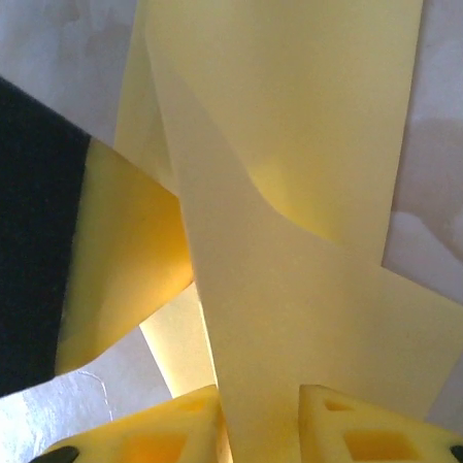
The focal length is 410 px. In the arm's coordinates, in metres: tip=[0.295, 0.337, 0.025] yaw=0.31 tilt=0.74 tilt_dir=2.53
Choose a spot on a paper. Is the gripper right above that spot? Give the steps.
Paper: at (284, 309)
Going straight down, the gripper lands at: (265, 405)
Error right in the image ≈ 0.003 m
Error up in the image ≈ 0.022 m
Image right, in the arm's axes = (cos(yaw), sin(yaw)) = (cos(0.31), sin(0.31)) = (0.952, 0.305)
Image up, in the arm's axes = (-sin(yaw), cos(yaw)) = (-0.305, 0.952)
Move = error right × image right + error up × image up = 0.003 × (0.952, 0.305) + 0.022 × (-0.305, 0.952) = (-0.004, 0.022) m
New position = tip + move = (0.295, 0.337) + (-0.004, 0.022) = (0.291, 0.359) m
Distance to move = √((-0.004)² + 0.022²) = 0.022 m
Lined up (within 0.02 m)? 0.022 ≥ 0.02, so no
